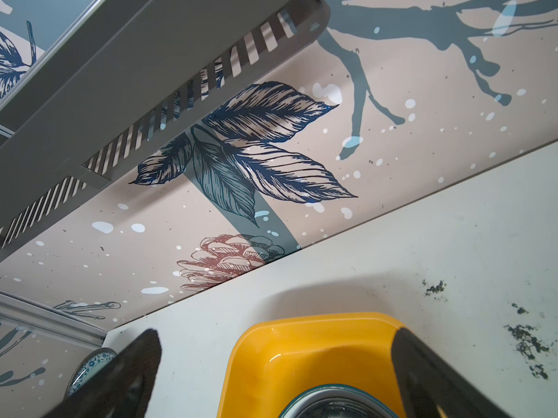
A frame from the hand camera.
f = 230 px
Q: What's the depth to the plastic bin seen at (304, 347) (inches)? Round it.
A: approx. 14 in
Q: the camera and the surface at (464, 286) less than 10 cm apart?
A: no
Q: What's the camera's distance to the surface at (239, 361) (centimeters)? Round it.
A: approx. 33 cm
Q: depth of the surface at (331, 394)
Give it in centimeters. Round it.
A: approx. 26 cm
